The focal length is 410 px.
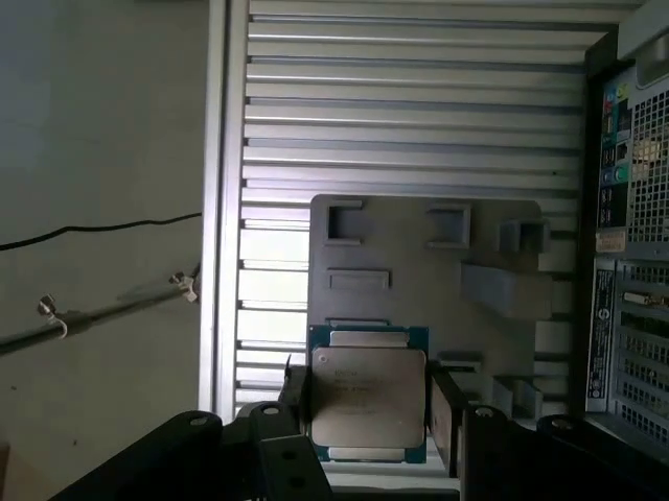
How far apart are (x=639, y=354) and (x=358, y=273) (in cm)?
24.4

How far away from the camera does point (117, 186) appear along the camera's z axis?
125.4cm

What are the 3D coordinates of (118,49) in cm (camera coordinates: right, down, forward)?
(-66.0, -62.8, 124.3)

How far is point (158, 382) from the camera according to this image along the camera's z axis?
125.9 centimetres

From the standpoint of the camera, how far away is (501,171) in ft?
1.29

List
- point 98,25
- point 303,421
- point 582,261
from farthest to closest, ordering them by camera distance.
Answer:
point 98,25 → point 582,261 → point 303,421

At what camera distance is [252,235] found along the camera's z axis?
0.40 metres

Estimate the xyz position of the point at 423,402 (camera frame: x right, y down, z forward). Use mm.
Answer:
(33, 55, 155)

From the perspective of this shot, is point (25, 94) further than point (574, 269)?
Yes

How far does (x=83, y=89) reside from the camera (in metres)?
1.25

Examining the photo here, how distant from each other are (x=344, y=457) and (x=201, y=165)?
121.7 centimetres

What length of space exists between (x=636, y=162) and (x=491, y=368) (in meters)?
0.21

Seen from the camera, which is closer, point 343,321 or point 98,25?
point 343,321

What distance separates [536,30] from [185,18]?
1.17 meters

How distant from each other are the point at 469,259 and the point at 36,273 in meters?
1.38

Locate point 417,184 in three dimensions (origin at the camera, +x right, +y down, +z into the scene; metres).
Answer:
(0.079, -0.069, 0.397)

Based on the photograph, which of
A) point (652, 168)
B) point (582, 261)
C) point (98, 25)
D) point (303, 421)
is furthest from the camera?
point (98, 25)

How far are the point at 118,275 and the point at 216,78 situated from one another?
105.0cm

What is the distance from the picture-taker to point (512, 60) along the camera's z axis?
39.0cm

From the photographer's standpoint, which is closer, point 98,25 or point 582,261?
point 582,261

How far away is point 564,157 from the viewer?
39.1cm

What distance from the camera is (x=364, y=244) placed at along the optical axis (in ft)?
1.29

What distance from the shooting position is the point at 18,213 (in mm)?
1262
